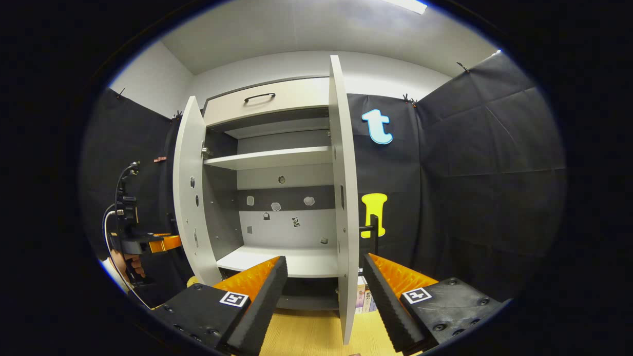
Input: Which is more close to camera, the point at (386, 111) or the point at (255, 186)?
Output: point at (255, 186)
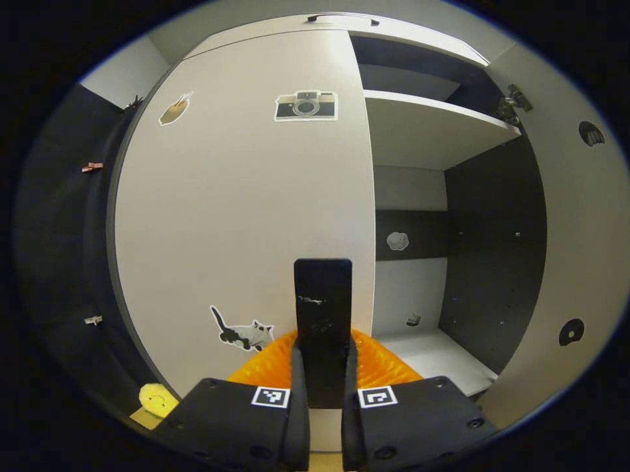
Input: Which is more close to camera, the point at (379, 339) or the point at (327, 226)?
Output: point at (327, 226)
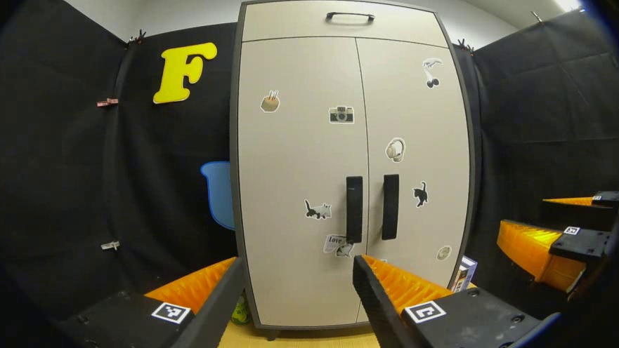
Input: Which is more close to camera, the small box @ (464, 273) or the dark handle @ (350, 17)?
Output: dark handle
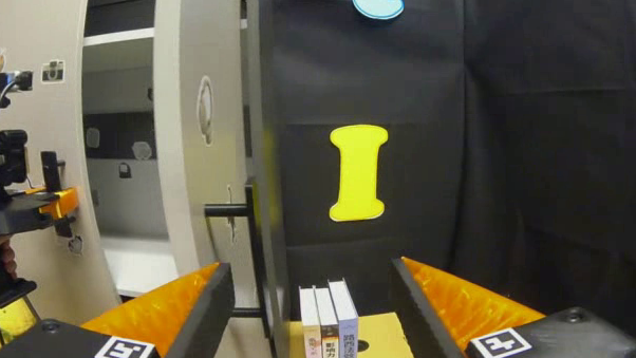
Input: Which is more close to camera, the point at (341, 232) or the point at (135, 100)?
Output: point at (135, 100)
